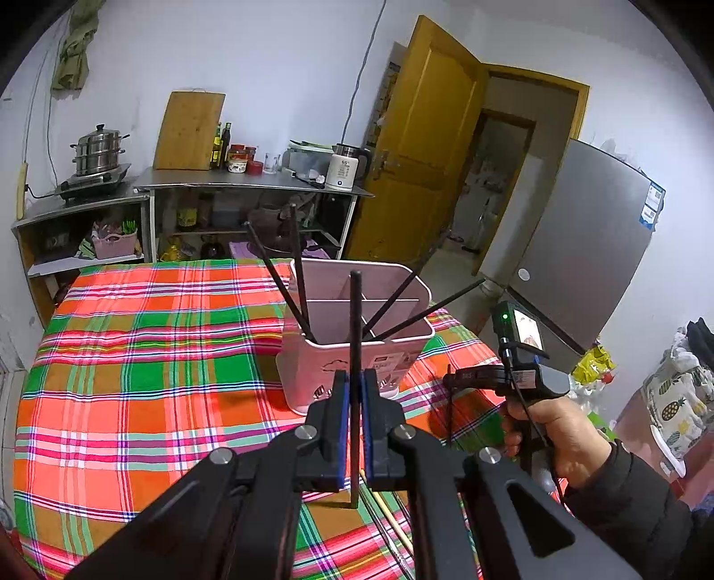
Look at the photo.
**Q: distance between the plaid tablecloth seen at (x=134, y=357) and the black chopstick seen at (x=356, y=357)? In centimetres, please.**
30.9 centimetres or so.

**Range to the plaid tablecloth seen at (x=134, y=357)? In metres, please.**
Somewhere near 0.255 metres.

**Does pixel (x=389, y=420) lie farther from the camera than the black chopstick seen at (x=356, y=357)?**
no

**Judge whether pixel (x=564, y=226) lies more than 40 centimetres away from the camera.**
yes

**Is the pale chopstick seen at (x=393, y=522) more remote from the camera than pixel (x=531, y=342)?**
no

